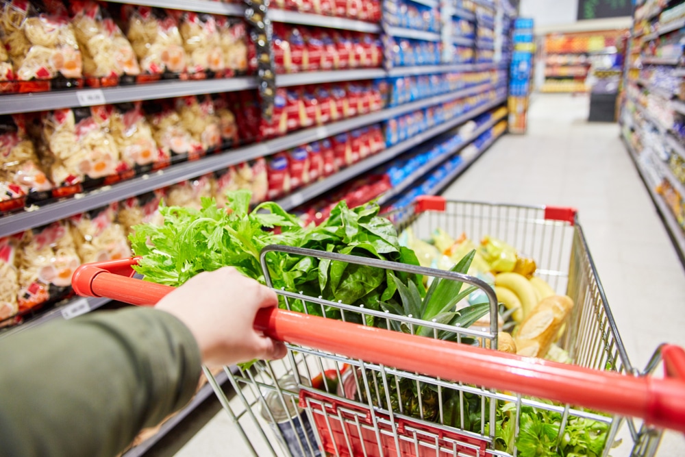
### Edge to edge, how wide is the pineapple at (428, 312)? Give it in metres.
0.139 m.

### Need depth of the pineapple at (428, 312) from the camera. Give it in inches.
32.3 in.

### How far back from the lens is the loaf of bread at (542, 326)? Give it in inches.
41.2 in.

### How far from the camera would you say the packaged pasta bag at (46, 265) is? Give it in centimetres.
118.6 cm.

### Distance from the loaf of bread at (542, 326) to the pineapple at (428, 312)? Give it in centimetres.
35.6 cm.

